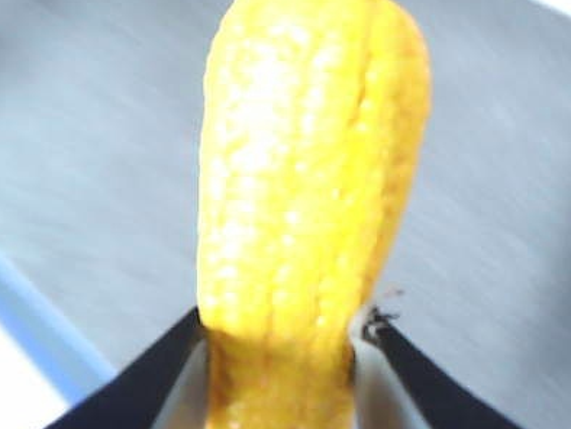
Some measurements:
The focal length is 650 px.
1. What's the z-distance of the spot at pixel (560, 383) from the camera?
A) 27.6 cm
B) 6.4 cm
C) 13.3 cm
A
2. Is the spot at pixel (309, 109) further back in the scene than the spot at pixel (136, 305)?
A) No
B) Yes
A
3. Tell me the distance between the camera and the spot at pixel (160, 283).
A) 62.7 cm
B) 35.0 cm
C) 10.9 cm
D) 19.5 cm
B
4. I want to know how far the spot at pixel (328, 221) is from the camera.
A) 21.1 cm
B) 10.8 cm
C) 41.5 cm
B
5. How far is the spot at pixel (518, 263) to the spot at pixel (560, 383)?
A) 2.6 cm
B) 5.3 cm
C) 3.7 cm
B
